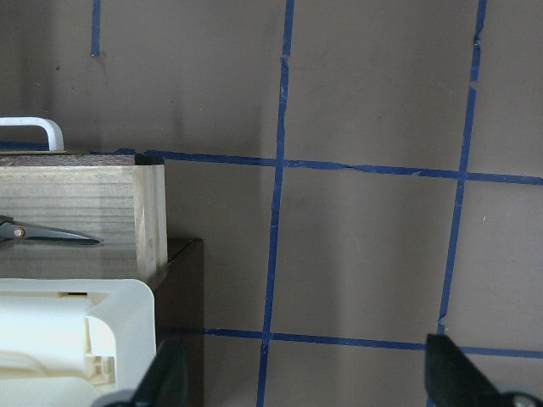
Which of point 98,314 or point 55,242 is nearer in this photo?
point 98,314

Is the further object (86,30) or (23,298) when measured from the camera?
(86,30)

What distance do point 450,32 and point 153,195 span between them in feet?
1.349

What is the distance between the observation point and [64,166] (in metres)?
0.377

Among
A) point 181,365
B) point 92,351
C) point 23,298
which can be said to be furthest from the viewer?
point 23,298

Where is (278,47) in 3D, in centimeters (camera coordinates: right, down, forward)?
(0.3, -19.4, 49.7)

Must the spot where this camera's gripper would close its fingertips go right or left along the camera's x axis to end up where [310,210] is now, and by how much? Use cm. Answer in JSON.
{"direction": "right", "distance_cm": 3.4}

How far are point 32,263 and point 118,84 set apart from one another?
24.2 centimetres

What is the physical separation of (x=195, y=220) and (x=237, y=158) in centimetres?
10.0

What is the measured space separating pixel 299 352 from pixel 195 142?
32.1 cm

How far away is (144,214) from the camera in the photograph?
1.129 feet

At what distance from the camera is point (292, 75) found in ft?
1.643

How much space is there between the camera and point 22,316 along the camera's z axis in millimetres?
262

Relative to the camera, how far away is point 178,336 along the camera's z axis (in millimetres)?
411

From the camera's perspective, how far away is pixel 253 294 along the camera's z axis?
0.538 m

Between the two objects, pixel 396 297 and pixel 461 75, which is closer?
pixel 461 75

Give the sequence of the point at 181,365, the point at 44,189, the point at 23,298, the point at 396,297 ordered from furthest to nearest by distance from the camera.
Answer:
the point at 396,297, the point at 44,189, the point at 23,298, the point at 181,365

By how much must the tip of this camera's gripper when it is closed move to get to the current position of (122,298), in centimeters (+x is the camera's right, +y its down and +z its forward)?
(-12.4, 1.2, 12.9)

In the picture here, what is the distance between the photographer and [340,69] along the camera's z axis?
49.9 cm

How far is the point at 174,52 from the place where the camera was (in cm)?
50.0

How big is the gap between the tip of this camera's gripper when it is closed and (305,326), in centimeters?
40.1

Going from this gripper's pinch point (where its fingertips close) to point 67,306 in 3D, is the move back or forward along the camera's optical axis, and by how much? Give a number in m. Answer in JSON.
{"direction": "forward", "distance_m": 0.108}

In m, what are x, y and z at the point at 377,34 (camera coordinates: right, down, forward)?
(0.126, -0.209, 0.492)

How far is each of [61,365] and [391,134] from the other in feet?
1.410

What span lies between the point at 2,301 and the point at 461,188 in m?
0.504

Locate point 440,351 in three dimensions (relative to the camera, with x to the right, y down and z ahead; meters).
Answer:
(0.055, 0.051, 0.132)

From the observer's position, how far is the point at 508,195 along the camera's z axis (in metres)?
0.514
